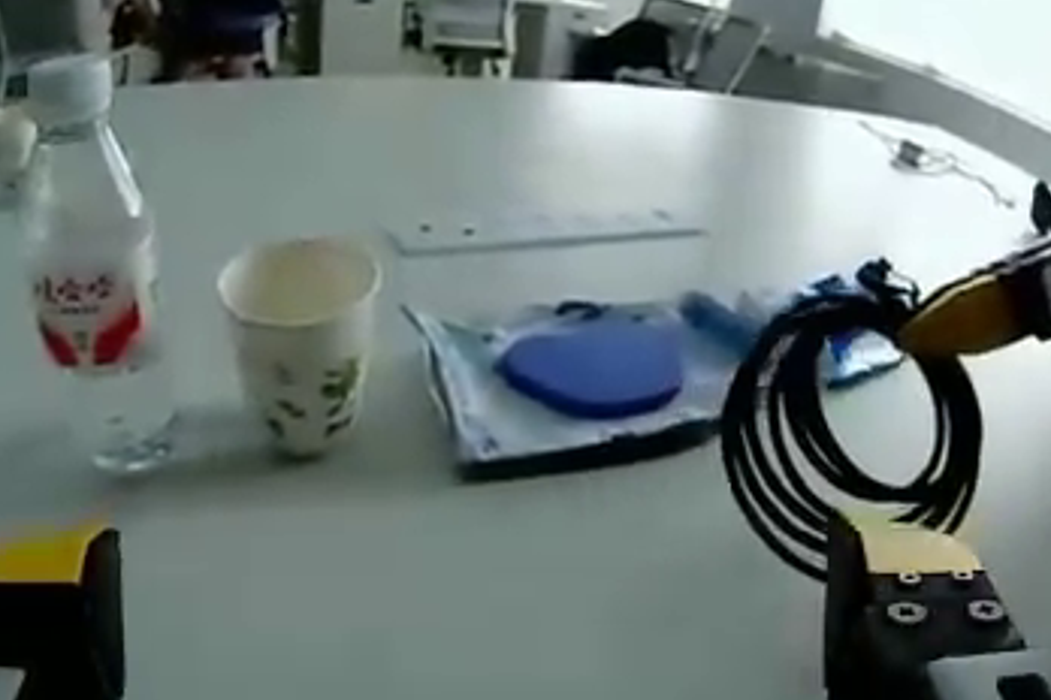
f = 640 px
Camera-to-white power strip @ <517, 227> range? Use inches.
20.6 inches
Can you estimate how long the paper cup @ <294, 300> is? Use inches.
3.9 inches
How far back from the lens is the blue disc? Use inches.
13.3 inches
